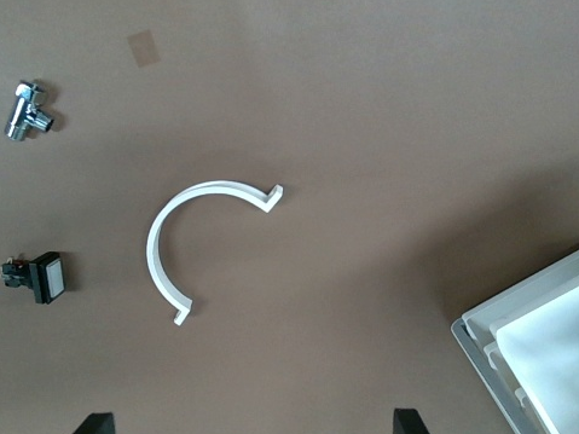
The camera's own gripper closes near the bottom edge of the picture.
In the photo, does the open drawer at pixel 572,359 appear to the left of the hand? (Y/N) N
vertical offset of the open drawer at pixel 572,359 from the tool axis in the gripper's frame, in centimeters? Down by 7.0 cm
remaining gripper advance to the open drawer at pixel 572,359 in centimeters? About 26.3 cm
